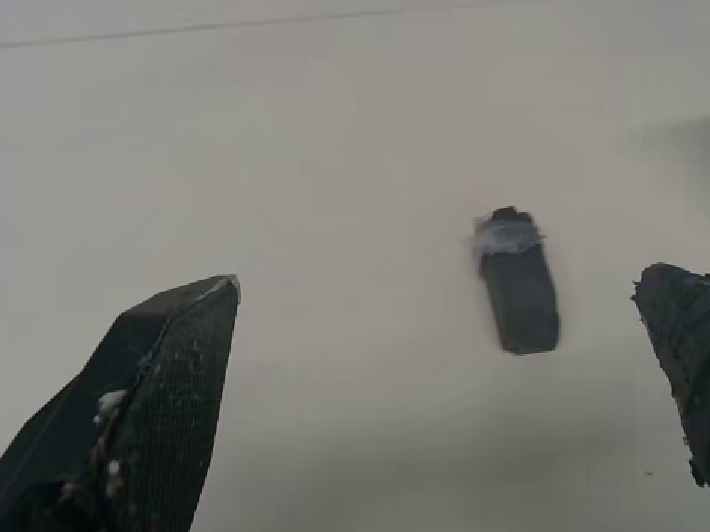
**I'm about to grab the small dark cap. How wide is it? Answer in centimeters.**
1.8

**What would a ruler say the small dark cap is, lengthwise? Answer in centimeters.**
4.2

**Depth to the small dark cap, please. Answer in centimeters.**
15.7

